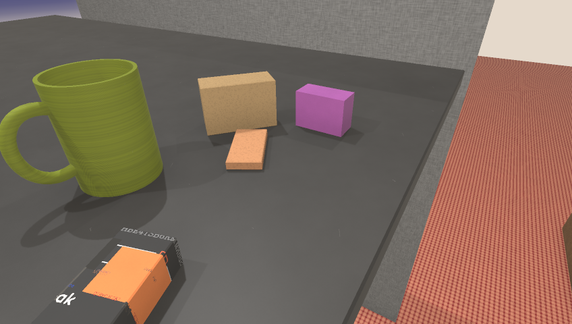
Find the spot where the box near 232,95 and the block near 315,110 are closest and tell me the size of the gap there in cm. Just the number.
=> 2.3
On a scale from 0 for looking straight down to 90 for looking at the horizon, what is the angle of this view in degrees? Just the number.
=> 57
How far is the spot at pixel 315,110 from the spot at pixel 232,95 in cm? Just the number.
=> 9.3
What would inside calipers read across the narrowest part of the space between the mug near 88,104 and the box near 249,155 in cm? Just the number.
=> 6.1
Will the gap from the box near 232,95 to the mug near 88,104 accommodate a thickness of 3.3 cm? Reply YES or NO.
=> YES
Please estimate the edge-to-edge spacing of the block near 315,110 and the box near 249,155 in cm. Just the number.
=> 4.2
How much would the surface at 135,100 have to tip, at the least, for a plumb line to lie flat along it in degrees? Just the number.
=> 0
